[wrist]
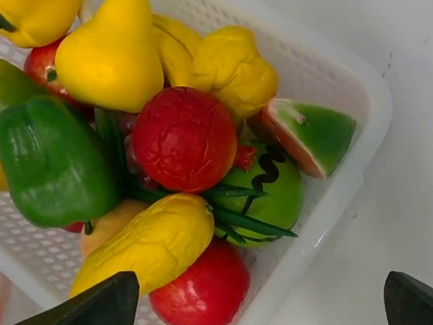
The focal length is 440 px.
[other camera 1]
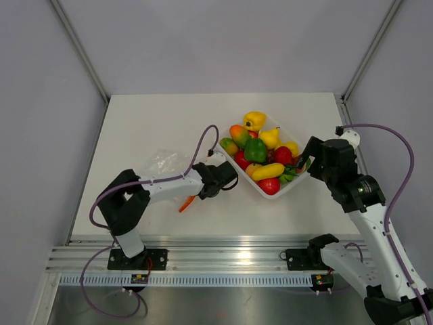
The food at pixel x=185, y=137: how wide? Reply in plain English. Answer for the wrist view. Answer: My estimate is 6.3 centimetres.
